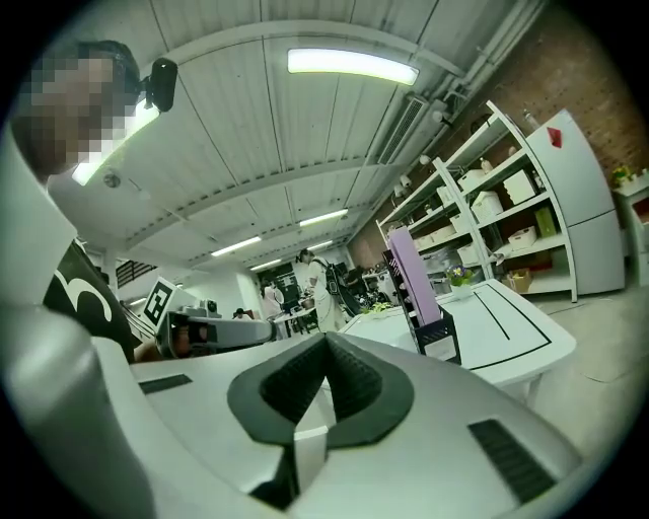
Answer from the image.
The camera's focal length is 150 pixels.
1. Would you say the point at (292,209) is behind the holder near (438,336), depth-wise, from the camera's view?
A: No
B: Yes
B
2. Depth to the point at (277,192), please.
A: 2.8 m
B: 1.6 m
A
3. Tell me the distance from the camera to the point at (443,313).
0.3 m
4. is the point at (209,195) behind the point at (359,204) depth-wise
A: No
B: Yes
A
5. Tell me the distance from the camera to the point at (282,194).
A: 1.6 m
B: 2.9 m
B
6. What's the distance to the point at (413,139) from the camera position?
A: 1.9 m
B: 1.1 m
A
